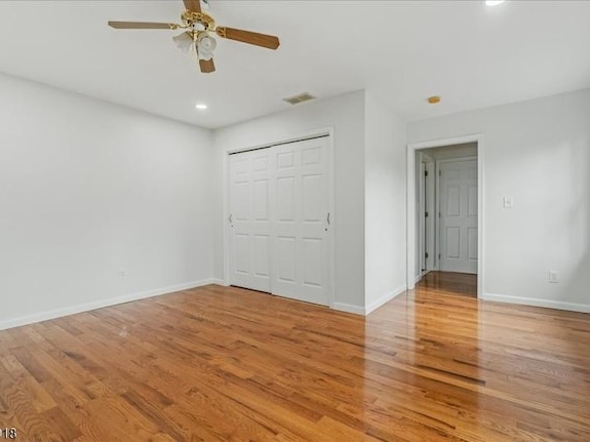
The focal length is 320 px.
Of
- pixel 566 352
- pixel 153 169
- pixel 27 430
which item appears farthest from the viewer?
pixel 153 169

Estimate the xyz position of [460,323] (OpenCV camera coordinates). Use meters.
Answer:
(1.70, 1.06, 3.29)

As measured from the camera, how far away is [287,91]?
362cm

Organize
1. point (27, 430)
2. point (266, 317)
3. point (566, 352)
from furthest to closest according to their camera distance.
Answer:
point (266, 317), point (566, 352), point (27, 430)

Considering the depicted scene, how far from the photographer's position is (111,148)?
3960 mm

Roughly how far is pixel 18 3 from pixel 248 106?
92.8 inches

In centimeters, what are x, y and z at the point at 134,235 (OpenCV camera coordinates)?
(-216, 19, 421)

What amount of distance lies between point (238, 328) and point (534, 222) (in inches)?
146

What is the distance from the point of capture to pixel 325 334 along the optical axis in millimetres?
2981

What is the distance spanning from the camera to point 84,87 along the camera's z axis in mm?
3483

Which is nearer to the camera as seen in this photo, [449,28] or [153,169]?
[449,28]

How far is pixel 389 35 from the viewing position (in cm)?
251

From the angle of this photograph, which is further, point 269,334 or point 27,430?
point 269,334

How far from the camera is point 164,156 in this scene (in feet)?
15.0

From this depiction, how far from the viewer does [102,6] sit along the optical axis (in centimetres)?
215

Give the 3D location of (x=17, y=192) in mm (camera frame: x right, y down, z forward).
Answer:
(-2871, -297, 3210)

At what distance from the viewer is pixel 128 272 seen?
413 centimetres

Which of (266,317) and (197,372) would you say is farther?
(266,317)

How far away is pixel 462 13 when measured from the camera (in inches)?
88.6

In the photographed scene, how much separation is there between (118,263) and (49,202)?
105cm

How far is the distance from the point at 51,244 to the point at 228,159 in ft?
8.53

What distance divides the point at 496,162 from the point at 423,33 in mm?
2400

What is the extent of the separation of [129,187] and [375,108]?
10.8 ft
